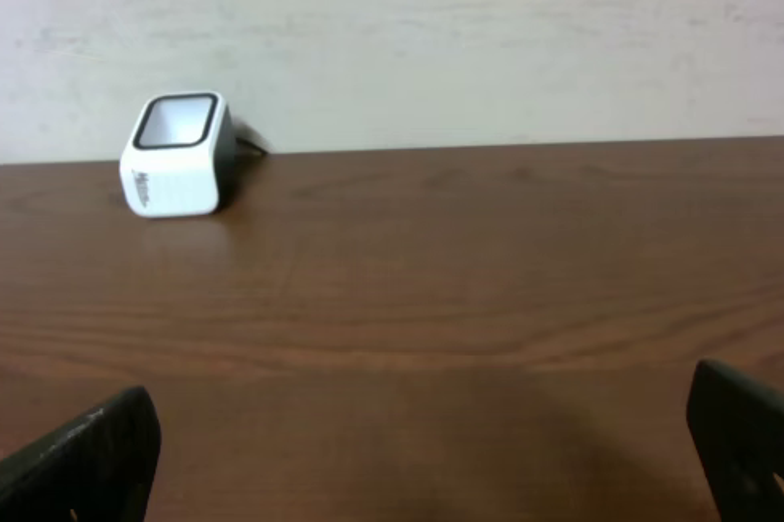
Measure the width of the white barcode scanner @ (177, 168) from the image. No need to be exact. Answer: 0.10 m
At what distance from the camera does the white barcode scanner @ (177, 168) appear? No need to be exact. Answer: That's 0.47 m.
